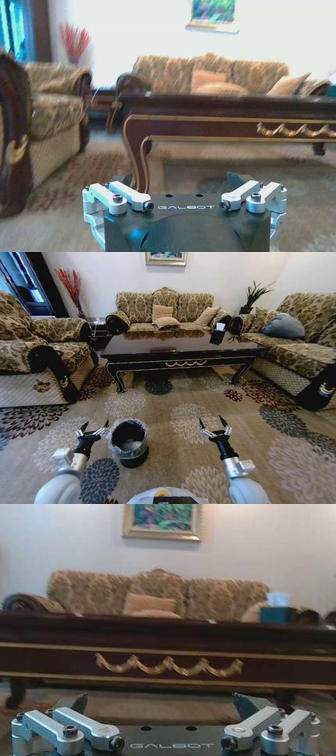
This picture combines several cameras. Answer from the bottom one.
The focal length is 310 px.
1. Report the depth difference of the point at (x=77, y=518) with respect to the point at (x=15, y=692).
Roughly 1.42 meters farther from the camera.
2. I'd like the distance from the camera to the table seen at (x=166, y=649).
I'd estimate 0.96 meters.
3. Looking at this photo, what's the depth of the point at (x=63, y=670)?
It's about 0.94 meters away.
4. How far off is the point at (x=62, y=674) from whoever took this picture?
0.94 meters.
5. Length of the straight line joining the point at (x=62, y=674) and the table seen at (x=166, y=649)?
About 0.34 meters apart.
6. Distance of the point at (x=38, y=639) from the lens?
It's roughly 0.92 meters from the lens.
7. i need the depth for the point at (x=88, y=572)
The point at (x=88, y=572) sits about 2.79 meters away.
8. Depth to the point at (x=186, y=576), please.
Around 3.12 meters.
